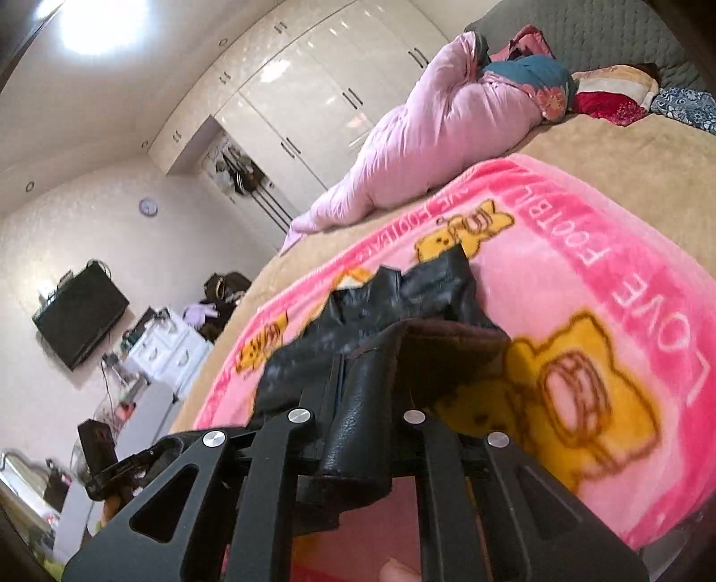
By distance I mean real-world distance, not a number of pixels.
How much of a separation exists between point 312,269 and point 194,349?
133.5cm

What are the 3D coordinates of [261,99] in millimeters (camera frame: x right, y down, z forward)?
(-961, -1983, 2155)

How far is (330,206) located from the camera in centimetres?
119.9

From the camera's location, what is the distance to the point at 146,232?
2.12 m

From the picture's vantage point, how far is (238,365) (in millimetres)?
757

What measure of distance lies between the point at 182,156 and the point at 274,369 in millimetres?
3391

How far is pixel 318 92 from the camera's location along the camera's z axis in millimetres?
2132

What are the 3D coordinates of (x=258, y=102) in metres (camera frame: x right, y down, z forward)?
(-0.988, -1.959, 2.175)

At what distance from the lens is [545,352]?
21.9 centimetres

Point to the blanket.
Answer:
[603, 278]

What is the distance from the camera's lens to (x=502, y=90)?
60.7cm

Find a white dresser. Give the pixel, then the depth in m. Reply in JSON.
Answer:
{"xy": [170, 344], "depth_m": 1.605}

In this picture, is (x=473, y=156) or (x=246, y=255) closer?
(x=473, y=156)

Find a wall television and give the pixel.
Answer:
(80, 318)

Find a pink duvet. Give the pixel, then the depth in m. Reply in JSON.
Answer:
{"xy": [425, 134], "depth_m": 0.686}

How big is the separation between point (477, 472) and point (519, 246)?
0.38m

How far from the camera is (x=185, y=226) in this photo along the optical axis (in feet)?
8.67

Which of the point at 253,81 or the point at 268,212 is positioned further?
the point at 268,212

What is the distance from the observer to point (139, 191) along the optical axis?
7.147 feet

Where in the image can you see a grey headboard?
(603, 32)

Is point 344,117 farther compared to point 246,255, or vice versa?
point 246,255

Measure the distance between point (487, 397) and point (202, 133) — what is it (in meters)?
3.58
